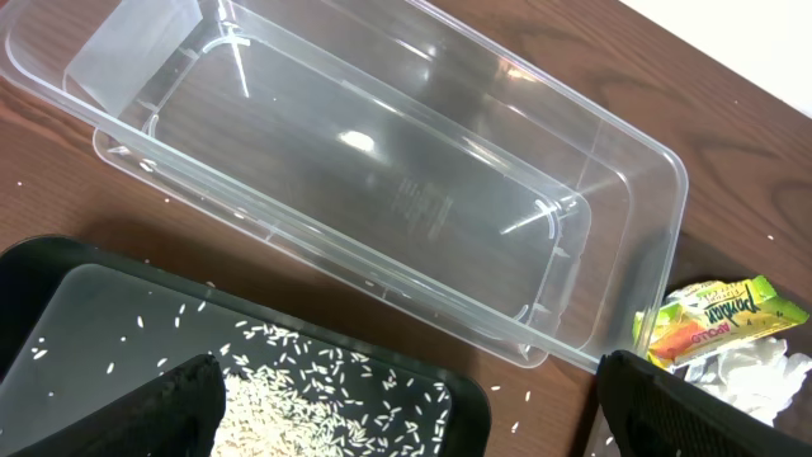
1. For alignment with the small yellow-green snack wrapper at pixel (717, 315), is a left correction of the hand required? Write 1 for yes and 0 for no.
0
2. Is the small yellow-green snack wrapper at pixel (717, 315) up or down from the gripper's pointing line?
down
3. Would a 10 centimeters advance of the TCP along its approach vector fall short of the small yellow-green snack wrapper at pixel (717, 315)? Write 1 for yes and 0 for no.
1
